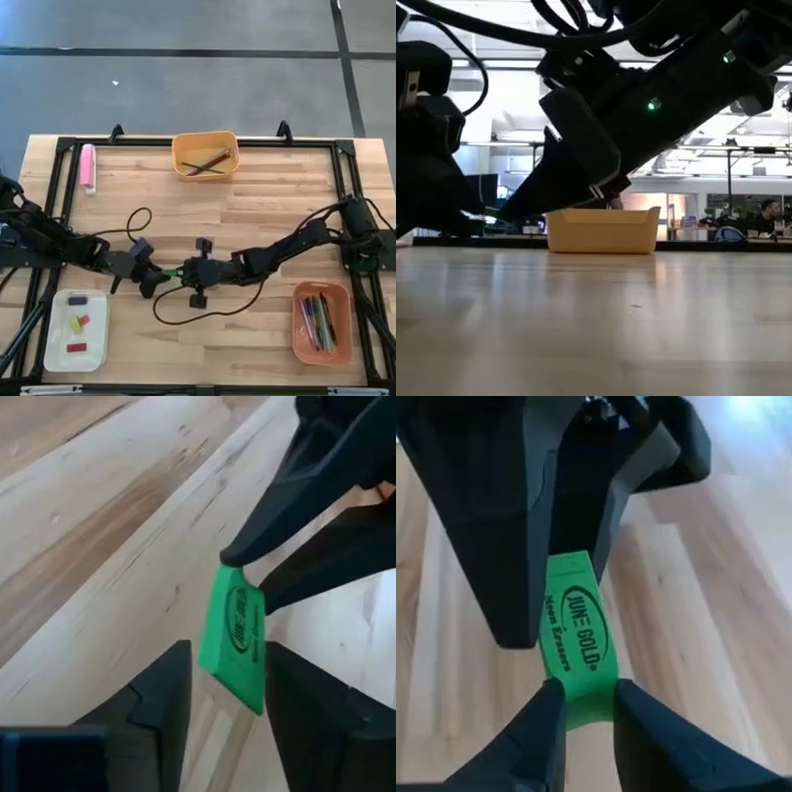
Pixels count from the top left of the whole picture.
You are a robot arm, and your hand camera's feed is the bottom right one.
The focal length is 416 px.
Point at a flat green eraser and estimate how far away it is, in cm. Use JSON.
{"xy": [576, 626], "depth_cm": 11.0}
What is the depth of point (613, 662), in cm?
10.7
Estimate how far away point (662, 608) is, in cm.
19.2
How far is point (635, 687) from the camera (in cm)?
10.1
